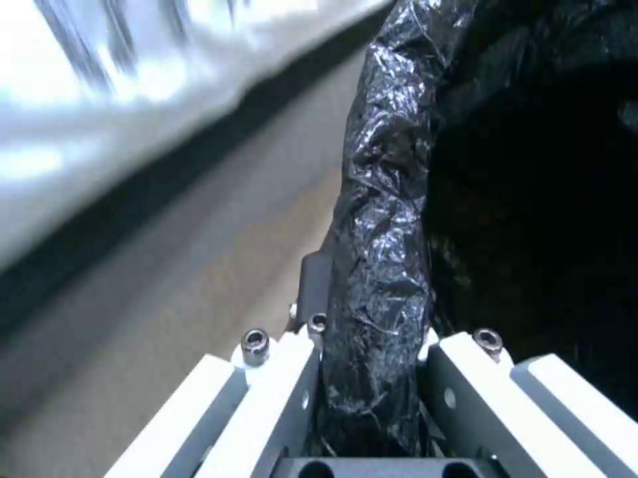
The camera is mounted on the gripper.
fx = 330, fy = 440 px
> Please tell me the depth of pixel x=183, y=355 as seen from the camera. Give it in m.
0.466 metres
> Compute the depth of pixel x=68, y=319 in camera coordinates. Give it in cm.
39.9 centimetres
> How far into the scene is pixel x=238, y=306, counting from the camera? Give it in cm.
51.8 centimetres
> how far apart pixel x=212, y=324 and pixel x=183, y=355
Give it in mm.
51 millimetres
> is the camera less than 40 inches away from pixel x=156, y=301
yes
